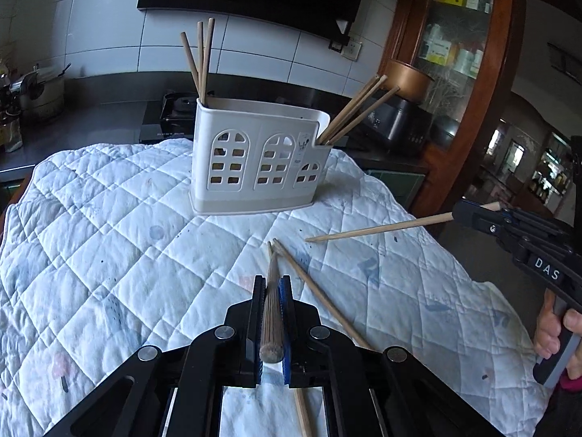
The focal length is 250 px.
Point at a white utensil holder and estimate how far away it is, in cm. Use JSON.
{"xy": [256, 156], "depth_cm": 30.0}
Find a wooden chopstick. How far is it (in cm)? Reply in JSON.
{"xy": [342, 132], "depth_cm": 31.6}
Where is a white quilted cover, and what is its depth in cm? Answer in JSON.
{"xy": [107, 264], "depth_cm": 22.5}
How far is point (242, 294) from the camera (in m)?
0.244
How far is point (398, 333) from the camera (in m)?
0.240
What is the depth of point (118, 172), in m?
0.360
